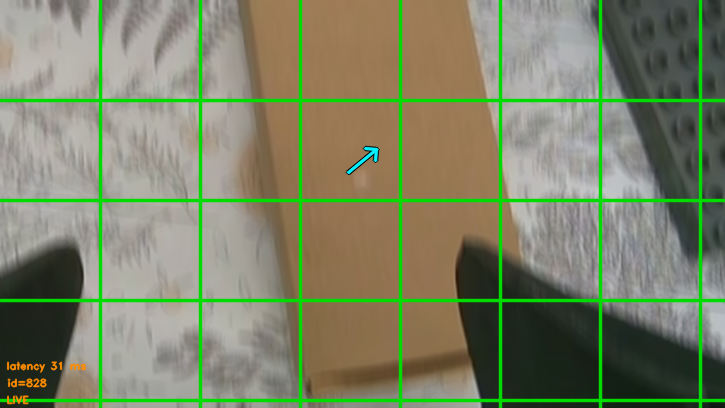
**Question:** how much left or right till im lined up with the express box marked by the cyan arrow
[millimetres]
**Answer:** right: 42mm

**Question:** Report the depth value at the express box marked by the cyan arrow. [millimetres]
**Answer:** roughly 267mm

